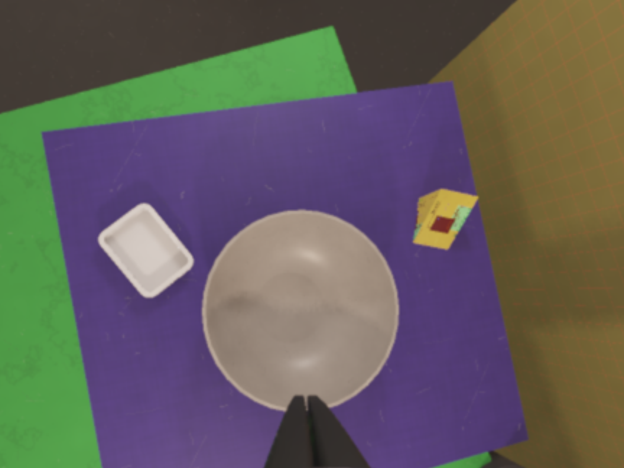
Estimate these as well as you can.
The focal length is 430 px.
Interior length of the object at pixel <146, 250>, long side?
~7.4cm
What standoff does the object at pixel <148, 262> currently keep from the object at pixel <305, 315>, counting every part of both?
~3.7cm
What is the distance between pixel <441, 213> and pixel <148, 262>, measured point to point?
~32.7cm
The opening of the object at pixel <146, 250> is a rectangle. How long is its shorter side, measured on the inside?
~5.4cm
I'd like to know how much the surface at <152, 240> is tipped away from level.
~0 deg
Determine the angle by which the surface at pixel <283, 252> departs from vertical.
~53 deg
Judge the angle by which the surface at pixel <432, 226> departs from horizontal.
~42 deg
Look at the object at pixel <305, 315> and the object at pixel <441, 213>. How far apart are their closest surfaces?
~8.8cm
